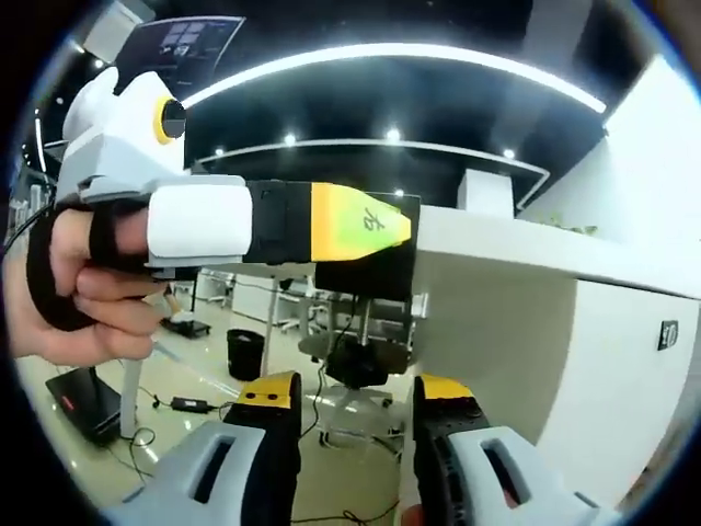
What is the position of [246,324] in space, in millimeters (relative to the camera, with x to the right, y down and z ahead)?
(-1380, 735, 2485)

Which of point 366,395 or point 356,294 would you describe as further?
point 366,395

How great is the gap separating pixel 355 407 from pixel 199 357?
1.12 metres

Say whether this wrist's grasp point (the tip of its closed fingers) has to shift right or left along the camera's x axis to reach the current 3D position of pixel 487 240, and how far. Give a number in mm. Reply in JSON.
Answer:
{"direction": "right", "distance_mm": 52}

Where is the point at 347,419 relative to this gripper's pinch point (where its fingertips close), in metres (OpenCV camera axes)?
(-0.080, 0.728, 0.851)

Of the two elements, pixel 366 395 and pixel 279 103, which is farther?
pixel 279 103

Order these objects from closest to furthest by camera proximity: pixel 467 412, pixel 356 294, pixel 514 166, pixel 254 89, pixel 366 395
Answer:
pixel 467 412 < pixel 356 294 < pixel 366 395 < pixel 254 89 < pixel 514 166

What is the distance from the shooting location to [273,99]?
239.5 cm

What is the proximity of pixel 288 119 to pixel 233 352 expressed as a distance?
316.2 cm

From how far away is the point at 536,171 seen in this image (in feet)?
8.49

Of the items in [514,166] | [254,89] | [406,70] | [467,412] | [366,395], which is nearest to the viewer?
[467,412]

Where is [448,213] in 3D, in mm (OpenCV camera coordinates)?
(44, -26, 109)

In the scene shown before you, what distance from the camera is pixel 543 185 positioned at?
2684 mm

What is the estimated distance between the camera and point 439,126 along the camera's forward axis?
259.0cm

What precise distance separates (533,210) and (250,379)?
430.7 centimetres

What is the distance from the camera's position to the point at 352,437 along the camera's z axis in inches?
32.31

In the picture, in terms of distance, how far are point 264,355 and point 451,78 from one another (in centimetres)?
306.1

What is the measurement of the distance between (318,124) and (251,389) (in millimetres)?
3581

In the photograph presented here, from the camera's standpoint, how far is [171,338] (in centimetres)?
133.7

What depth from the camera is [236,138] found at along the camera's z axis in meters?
3.22

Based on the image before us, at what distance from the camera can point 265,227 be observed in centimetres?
6.9

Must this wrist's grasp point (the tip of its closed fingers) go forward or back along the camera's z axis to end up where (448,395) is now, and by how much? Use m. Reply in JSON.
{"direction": "back", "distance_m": 0.048}

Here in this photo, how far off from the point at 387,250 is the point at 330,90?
3061mm

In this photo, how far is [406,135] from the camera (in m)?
2.92

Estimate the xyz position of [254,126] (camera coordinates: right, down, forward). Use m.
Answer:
(-1.713, -2.208, 2.953)

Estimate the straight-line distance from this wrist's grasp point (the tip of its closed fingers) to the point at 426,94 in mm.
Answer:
2947
